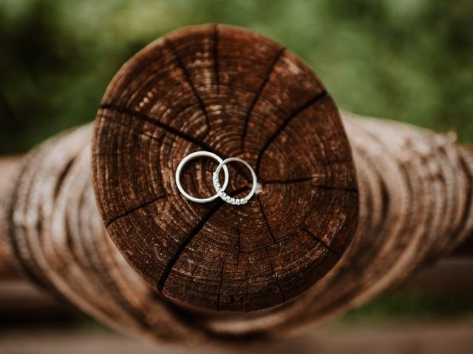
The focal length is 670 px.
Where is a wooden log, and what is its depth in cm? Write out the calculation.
Location: (223, 122)
Edge pixels: (165, 36), (283, 302)
Size in pixels = √((283 - 165)² + (302 - 36)²) = 291 px
Physical size ≈ 12.6 cm
Depth = focal length × physical size / size in pixels = 670 × 12.6 / 291 = 29.0 cm
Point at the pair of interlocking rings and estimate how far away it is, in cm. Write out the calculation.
Location: (216, 179)
Edge pixels: (177, 169), (256, 189)
Size in pixels = √((256 - 177)² + (189 - 169)²) = 81 px
Physical size ≈ 3.4 cm
Depth = focal length × physical size / size in pixels = 670 × 3.4 / 81 = 28.1 cm
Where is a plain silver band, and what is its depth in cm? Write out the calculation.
Location: (196, 156)
Edge pixels: (192, 200), (208, 151)
Size in pixels = √((208 - 192)² + (200 - 151)²) = 52 px
Physical size ≈ 2.2 cm
Depth = focal length × physical size / size in pixels = 670 × 2.2 / 52 = 28.3 cm
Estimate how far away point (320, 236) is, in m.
0.30
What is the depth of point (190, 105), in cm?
29.1
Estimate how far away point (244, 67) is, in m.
0.29
